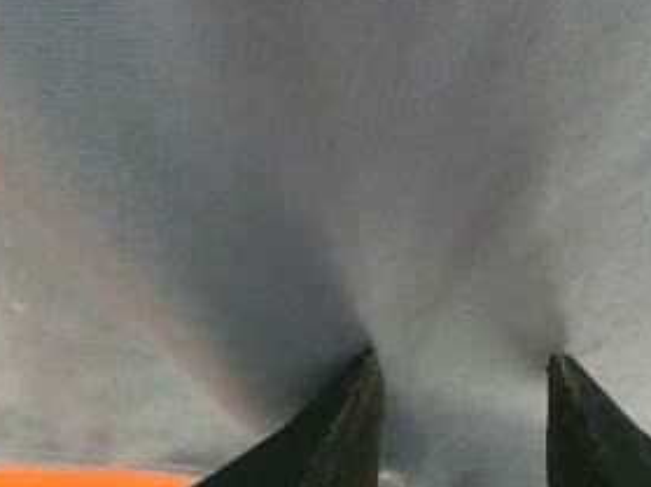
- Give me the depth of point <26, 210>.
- Its depth is about 12.4 cm.
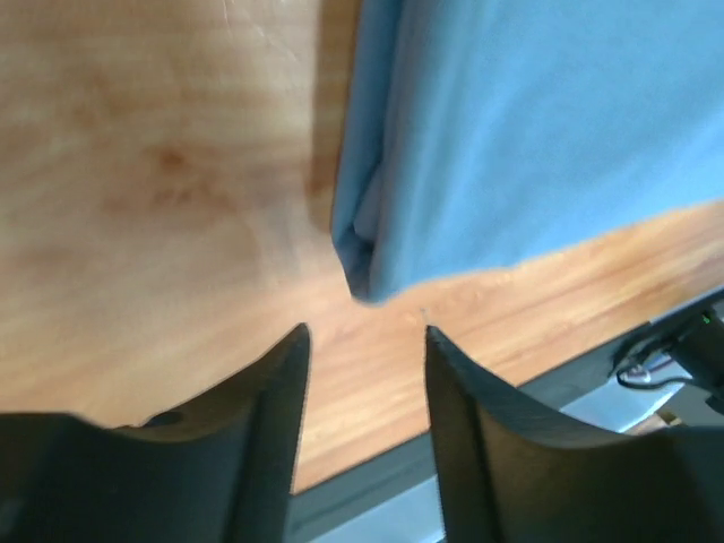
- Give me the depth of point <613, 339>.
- Its depth is about 41.8 cm.
